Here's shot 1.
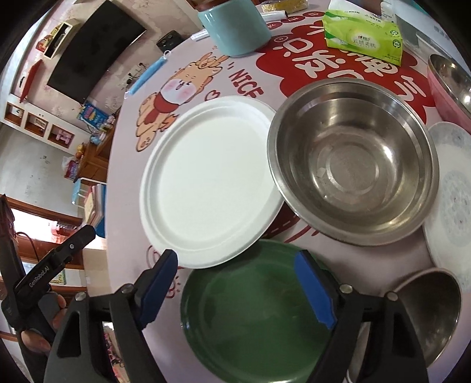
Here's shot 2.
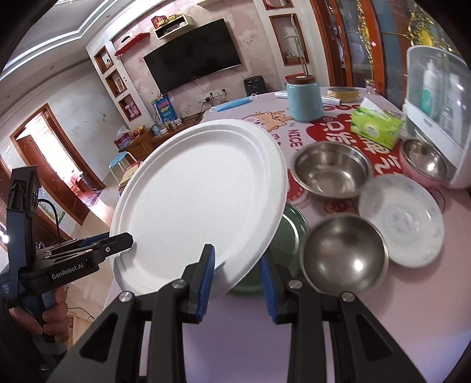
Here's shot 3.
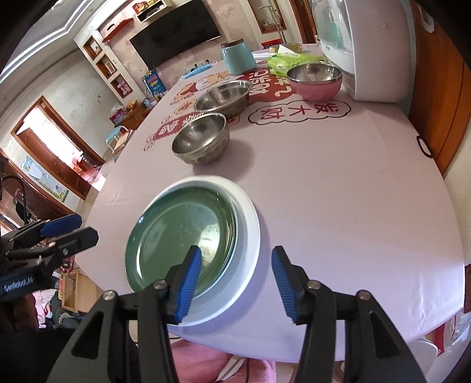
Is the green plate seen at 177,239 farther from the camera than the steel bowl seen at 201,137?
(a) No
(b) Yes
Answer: a
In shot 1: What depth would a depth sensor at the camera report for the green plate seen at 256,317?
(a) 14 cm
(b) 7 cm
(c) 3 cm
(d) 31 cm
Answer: a
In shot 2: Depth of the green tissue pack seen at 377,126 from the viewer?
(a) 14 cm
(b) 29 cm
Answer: b
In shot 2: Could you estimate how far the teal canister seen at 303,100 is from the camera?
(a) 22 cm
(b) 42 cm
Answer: b
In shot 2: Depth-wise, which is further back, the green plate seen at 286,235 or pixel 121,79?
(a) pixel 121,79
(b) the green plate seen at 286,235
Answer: a
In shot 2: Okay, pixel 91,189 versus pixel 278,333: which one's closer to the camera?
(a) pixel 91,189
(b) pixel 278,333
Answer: b
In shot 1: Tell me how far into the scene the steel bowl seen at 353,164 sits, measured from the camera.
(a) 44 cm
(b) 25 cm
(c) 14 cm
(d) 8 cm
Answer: c
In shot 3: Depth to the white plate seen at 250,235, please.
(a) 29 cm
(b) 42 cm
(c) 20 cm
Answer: c
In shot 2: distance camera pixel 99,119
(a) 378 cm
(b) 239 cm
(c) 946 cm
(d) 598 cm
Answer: b
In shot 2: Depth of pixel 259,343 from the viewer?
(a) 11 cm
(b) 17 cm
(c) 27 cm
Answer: b
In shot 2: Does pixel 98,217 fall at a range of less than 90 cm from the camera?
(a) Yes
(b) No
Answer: b
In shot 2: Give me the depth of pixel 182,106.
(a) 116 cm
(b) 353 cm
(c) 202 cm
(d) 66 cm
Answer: c
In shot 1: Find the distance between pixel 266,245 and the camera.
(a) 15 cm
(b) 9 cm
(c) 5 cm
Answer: a
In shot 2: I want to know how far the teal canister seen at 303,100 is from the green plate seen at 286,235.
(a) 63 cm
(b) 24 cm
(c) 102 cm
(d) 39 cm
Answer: d
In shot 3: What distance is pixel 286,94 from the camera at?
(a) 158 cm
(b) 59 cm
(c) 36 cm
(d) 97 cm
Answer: c
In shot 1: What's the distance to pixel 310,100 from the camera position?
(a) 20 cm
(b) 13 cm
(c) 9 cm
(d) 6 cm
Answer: b
